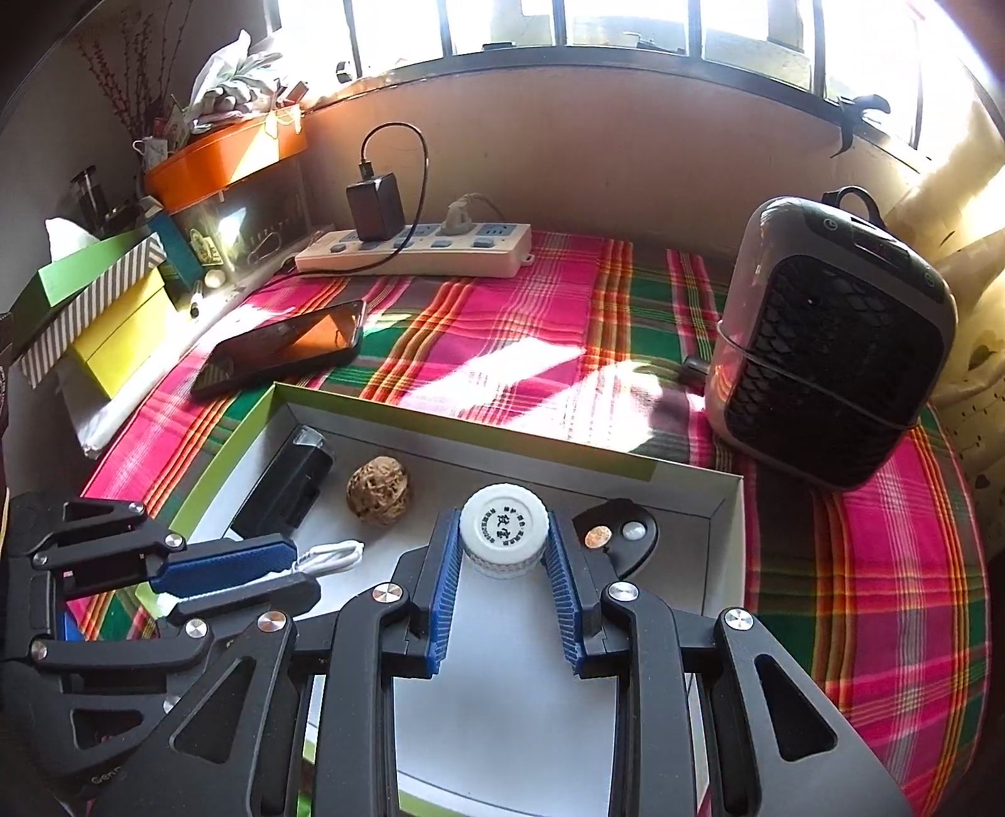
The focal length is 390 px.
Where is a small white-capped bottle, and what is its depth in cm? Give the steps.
Pixel: (504, 525)
Endpoints: (504, 483), (504, 577)
Size in pixels = 577 − 483 = 94 px
Real size ≈ 2.8 cm
Depth = focal length × real size / size in pixels = 390 × 2.8 / 94 = 11.6 cm
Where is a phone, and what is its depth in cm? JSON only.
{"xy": [283, 346], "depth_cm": 26.2}
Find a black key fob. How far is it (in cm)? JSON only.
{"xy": [619, 535], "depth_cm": 13.6}
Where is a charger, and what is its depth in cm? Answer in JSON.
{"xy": [375, 207], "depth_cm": 31.7}
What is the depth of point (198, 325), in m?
0.350
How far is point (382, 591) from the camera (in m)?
0.078
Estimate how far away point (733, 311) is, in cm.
14.5
